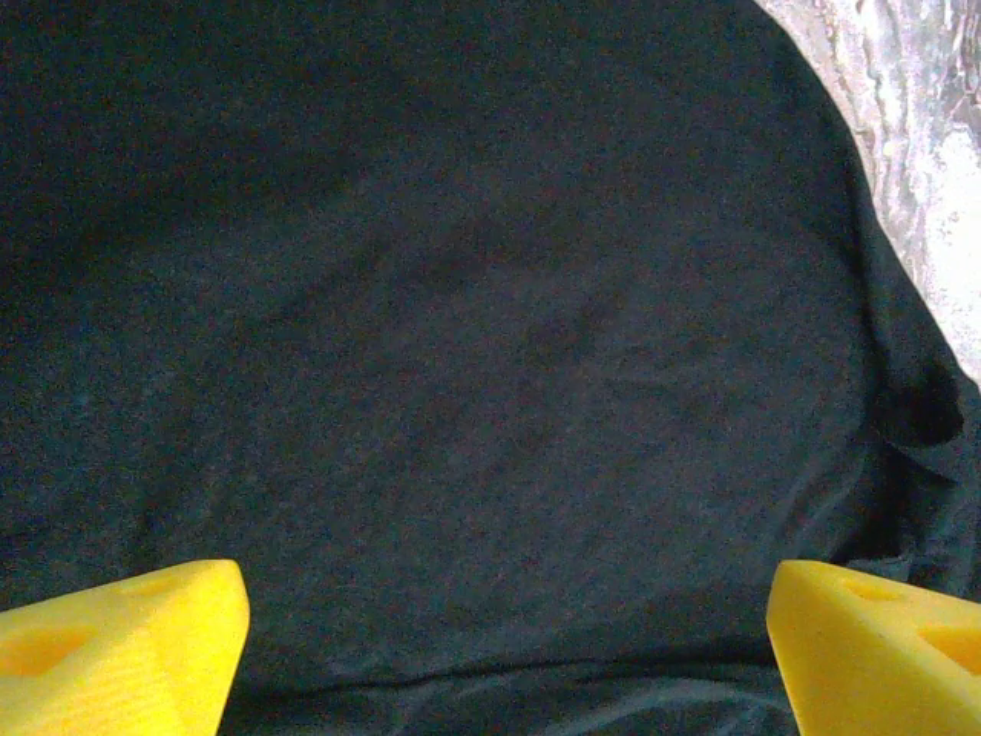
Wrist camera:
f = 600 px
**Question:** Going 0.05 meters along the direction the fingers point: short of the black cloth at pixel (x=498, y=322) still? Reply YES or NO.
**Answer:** YES

